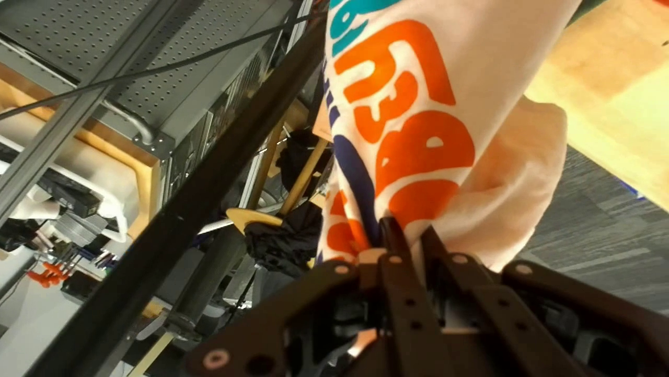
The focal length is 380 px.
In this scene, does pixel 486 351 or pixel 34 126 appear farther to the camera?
pixel 34 126

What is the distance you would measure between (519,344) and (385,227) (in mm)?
76

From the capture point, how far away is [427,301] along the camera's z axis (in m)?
0.10

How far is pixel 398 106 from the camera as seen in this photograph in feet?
0.56

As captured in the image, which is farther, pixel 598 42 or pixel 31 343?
pixel 31 343

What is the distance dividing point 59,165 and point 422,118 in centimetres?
94.6

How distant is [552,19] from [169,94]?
98.8 centimetres

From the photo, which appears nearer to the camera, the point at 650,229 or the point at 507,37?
the point at 507,37

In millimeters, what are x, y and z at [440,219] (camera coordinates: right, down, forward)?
(44, 12, 164)

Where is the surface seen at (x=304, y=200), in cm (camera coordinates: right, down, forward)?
(-11.1, 3.6, 134.0)

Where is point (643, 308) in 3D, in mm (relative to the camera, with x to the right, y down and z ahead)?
(82, 31, 102)

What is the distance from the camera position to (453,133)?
16.1 centimetres

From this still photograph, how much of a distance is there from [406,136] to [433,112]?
15 millimetres

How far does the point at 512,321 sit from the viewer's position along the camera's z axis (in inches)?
3.55

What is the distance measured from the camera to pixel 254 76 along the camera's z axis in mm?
1555

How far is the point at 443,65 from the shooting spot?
164 millimetres

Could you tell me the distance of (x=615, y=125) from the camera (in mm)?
467

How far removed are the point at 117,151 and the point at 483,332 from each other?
0.97 m

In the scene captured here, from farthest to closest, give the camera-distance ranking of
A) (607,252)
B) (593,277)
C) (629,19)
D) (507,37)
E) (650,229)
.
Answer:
(593,277) > (607,252) > (650,229) > (629,19) > (507,37)

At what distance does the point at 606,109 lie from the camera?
45.6 cm

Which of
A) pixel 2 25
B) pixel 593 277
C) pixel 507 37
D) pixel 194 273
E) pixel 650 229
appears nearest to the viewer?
pixel 507 37

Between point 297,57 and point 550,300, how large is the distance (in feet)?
0.95

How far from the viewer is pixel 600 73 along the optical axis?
0.43 m
